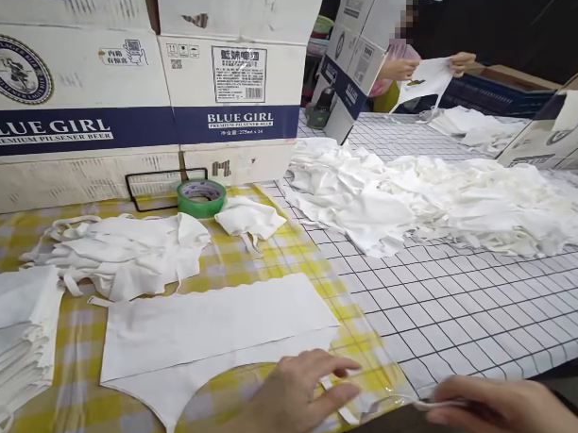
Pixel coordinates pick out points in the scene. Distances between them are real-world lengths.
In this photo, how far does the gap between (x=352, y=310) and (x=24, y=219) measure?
60.6 centimetres

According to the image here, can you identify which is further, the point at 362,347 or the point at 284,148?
the point at 284,148

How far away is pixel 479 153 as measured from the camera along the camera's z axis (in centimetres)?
120.8

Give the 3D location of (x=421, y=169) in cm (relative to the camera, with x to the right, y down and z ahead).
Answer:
(32.5, -15.3, 77.7)

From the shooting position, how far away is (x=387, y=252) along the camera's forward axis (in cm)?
61.3

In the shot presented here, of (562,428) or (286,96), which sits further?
(286,96)

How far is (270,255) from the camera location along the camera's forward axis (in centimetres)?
54.1

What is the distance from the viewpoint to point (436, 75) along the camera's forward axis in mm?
1209

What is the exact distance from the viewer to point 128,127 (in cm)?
48.8

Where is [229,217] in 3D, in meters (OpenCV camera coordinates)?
(-0.116, 0.004, 0.565)

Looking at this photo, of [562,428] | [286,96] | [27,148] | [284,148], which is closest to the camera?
[562,428]

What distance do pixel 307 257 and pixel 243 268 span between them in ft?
0.411

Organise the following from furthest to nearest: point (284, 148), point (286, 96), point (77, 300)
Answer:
point (284, 148)
point (286, 96)
point (77, 300)

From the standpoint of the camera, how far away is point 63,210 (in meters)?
0.540

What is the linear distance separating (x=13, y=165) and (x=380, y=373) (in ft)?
2.250

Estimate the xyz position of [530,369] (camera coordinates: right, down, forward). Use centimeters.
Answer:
(37.3, 32.2, 46.5)

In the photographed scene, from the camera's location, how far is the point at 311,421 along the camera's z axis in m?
0.237

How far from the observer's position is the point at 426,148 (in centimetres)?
117.9

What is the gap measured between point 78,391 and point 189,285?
8.14 inches

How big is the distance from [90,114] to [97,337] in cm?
43.2

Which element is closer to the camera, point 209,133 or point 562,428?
point 562,428

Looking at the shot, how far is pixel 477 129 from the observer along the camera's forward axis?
1.312 m

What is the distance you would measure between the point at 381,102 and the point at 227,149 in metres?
2.067
